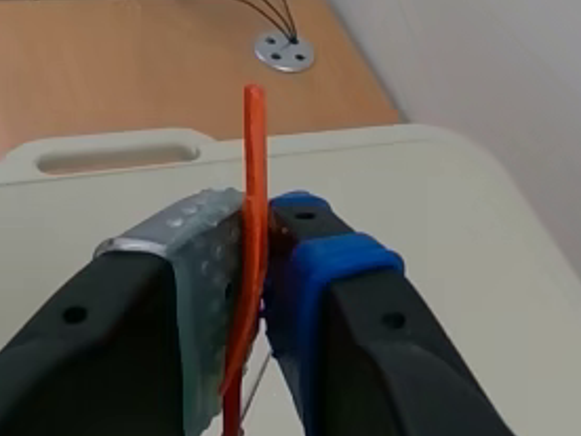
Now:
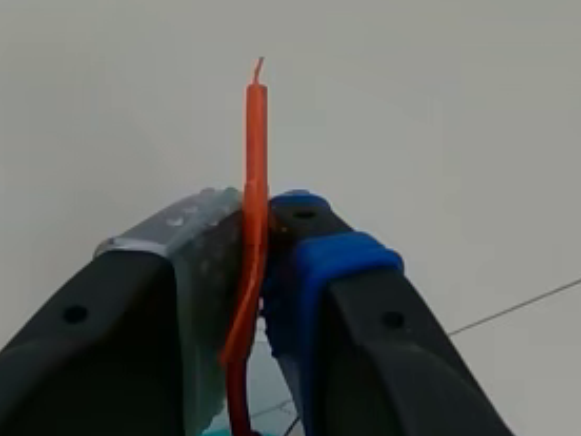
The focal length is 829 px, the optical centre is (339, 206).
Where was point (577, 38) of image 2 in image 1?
hidden
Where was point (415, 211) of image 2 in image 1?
out of view
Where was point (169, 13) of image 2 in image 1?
hidden
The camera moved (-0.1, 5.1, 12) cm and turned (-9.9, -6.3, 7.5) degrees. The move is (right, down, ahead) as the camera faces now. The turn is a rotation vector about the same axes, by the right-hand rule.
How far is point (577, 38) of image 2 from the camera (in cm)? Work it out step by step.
Same point in image 1: hidden, so can't triangulate
Depth by eye ≈ 36.6 cm
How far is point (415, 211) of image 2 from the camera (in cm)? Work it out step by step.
Same point in image 1: out of view, so can't triangulate
Depth by eye ≈ 31.0 cm
